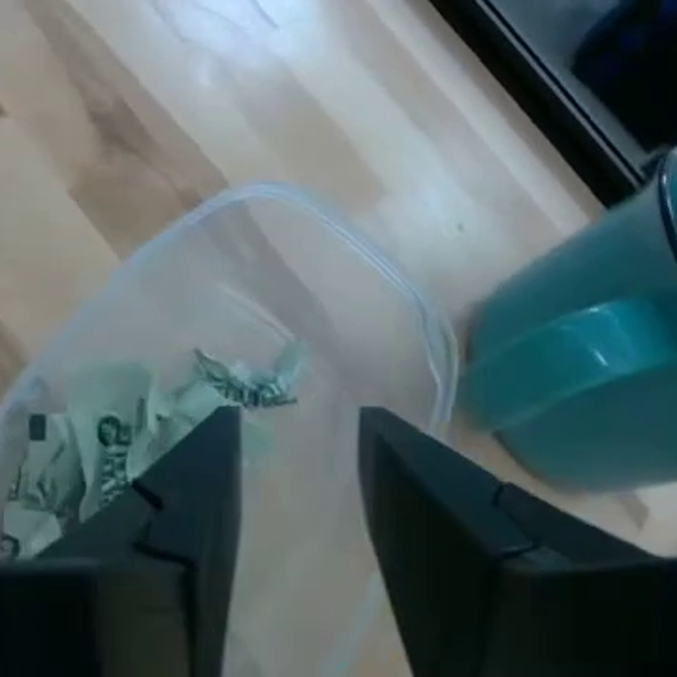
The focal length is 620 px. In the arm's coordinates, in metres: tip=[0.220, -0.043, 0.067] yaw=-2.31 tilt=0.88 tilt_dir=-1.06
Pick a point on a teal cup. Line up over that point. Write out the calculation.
Teal cup: pixel (653, 358)
Spot straight below the gripper: (188, 518)
Offset right in the image ~ 0.114 m
Offset up in the image ~ 0.040 m
Image right, in the arm's axes = (cos(yaw), sin(yaw)) = (cos(-2.31), sin(-2.31)) = (-0.674, -0.739)
Image up, in the arm's axes = (-sin(yaw), cos(yaw)) = (0.739, -0.674)
Move = offset right * image right + offset up * image up = 0.114 * (-0.674, -0.739) + 0.040 * (0.739, -0.674) = (-0.047, -0.111) m
Goal = tip + move = (0.220, -0.043) + (-0.047, -0.111) = (0.173, -0.154) m
Distance to move = sqrt((-0.047)**2 + (-0.111)**2) = 0.121 m
Lined up before moving (within 0.02 m)? 0.121 >= 0.02, so no
